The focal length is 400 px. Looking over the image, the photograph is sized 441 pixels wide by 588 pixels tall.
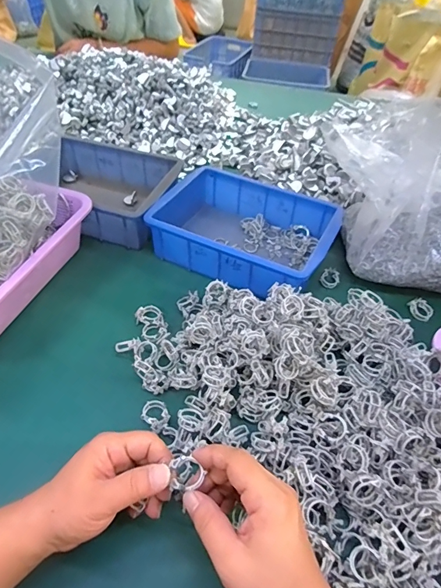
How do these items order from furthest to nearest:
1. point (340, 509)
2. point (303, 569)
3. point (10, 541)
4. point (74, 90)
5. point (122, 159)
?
1. point (74, 90)
2. point (122, 159)
3. point (340, 509)
4. point (10, 541)
5. point (303, 569)

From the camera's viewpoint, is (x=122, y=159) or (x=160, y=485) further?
(x=122, y=159)

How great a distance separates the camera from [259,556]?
9.67 inches

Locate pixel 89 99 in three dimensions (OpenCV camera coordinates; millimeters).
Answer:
(-266, -396, 806)

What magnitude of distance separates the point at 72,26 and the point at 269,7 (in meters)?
1.657

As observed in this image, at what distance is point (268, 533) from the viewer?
0.816 ft

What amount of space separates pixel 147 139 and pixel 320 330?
0.565m

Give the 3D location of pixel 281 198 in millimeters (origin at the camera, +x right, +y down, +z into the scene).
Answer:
(96, -149, 615)

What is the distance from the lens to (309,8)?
223.6cm

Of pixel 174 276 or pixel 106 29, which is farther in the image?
pixel 106 29

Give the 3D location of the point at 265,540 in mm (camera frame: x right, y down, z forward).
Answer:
(28, 154, 248)

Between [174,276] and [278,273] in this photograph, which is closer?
[278,273]

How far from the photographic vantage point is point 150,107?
2.651 feet

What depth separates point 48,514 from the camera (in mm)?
280

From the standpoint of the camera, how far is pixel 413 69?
5.830 feet

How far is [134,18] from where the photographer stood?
3.528 ft

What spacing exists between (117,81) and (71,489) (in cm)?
78.9

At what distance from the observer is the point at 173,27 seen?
1.120 metres

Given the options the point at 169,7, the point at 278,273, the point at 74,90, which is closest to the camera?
the point at 278,273

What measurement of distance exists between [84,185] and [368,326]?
1.807 ft

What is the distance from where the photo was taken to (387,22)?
2100 mm

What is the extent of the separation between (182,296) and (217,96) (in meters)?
0.630

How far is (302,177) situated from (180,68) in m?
0.415
